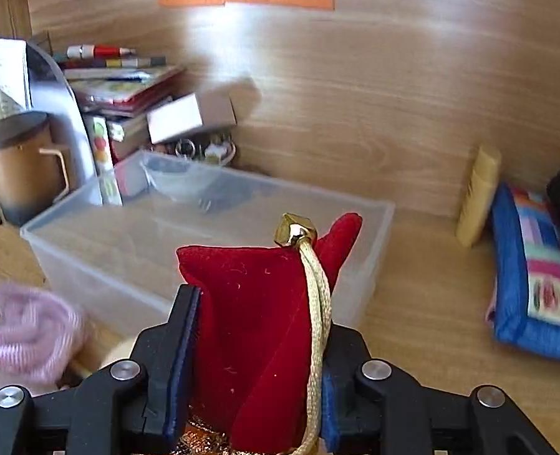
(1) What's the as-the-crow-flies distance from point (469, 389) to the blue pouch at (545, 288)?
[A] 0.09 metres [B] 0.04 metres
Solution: [A] 0.09 metres
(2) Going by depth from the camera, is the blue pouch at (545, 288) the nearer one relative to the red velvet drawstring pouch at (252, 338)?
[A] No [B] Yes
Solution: [A] No
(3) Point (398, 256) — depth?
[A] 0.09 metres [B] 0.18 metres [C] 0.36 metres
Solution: [C] 0.36 metres
